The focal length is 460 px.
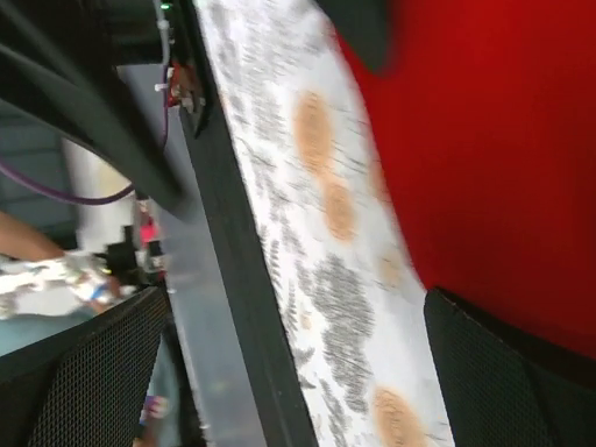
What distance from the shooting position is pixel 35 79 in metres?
0.11

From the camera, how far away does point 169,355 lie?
91.7 cm

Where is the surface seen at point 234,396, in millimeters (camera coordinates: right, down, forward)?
(-70, 191, 499)

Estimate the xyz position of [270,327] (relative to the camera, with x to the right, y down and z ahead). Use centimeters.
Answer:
(-2.1, 7.9, 34.3)

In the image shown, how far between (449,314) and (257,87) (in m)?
0.20

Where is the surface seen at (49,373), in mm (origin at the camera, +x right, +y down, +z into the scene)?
(-44, 27, 80)

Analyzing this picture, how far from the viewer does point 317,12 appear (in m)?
0.20

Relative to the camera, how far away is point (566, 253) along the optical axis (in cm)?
10.9

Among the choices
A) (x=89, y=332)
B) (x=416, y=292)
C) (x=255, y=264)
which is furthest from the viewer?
(x=255, y=264)

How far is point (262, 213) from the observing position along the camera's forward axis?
0.31 metres

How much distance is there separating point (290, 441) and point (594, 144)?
1.054 feet

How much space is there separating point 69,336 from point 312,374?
208 mm

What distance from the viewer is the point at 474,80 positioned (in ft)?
0.39

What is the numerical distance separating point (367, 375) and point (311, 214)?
0.286 feet

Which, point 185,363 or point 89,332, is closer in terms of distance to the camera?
point 89,332

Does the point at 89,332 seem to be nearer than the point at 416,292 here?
Yes

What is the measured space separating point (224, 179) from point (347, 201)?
194mm

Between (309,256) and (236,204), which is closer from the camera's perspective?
(309,256)

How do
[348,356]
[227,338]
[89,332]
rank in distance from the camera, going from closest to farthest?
[89,332] → [348,356] → [227,338]

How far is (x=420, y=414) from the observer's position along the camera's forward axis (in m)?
0.19

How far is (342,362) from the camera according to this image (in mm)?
245

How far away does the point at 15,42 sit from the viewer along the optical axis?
94 mm
